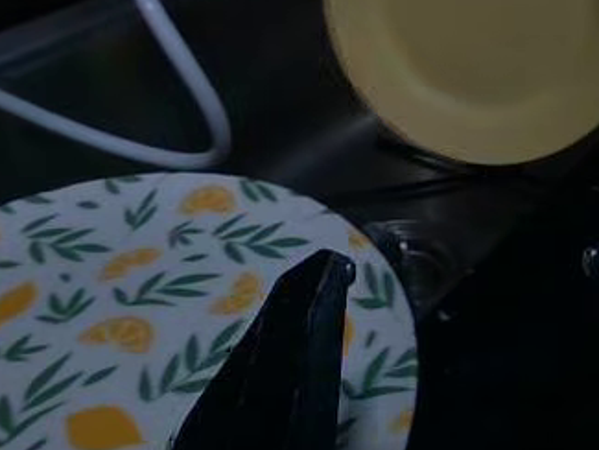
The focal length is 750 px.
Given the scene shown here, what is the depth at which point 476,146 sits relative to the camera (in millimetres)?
452

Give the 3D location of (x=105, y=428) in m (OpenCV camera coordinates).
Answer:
(-0.049, 0.052, 0.207)

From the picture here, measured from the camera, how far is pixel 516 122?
44.4 cm

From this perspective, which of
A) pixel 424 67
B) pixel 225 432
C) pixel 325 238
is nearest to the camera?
pixel 225 432

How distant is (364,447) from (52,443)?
0.268 ft

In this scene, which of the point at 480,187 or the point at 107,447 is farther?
the point at 480,187

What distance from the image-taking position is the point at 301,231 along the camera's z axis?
0.837 feet

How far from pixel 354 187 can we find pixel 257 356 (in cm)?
58.1

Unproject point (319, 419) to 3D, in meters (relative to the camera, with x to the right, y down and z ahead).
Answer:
(0.003, 0.022, 0.086)

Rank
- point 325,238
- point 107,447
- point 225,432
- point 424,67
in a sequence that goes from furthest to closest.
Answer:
point 424,67 → point 325,238 → point 107,447 → point 225,432

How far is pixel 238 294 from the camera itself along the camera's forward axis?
24.1 centimetres

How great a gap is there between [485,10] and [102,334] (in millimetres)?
314

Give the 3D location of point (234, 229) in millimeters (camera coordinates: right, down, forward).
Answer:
(-21, 1, 266)

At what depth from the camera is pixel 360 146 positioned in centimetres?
69.8

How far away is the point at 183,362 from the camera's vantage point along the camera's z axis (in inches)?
8.71

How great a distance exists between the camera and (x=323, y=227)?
25.2cm

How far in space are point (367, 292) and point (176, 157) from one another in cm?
27.5

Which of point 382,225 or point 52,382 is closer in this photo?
point 52,382

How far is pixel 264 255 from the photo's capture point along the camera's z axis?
253 mm

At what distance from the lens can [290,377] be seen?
3.16 inches

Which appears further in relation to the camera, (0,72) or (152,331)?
(0,72)

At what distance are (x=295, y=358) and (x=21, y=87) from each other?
18.21 inches

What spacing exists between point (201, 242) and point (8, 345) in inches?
2.60
